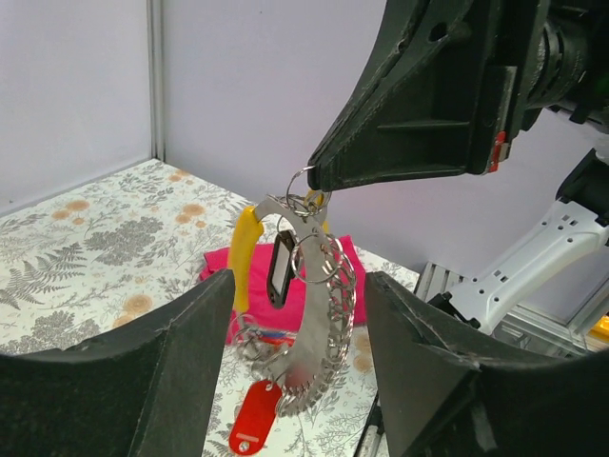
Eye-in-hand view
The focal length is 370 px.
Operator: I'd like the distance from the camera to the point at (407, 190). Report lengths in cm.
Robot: 74.9
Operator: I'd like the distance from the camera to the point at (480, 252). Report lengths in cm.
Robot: 75.4
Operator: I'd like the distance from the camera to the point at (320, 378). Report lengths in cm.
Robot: 15.7
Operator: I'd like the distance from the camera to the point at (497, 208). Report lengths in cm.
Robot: 69.1
